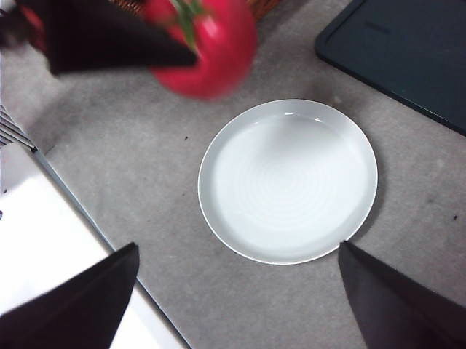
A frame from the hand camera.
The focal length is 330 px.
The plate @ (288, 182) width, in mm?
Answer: I'd put it at 184 mm.
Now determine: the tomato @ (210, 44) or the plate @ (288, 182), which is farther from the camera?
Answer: The plate, I'd say.
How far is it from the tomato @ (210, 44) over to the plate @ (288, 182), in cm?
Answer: It's about 19.7 cm.
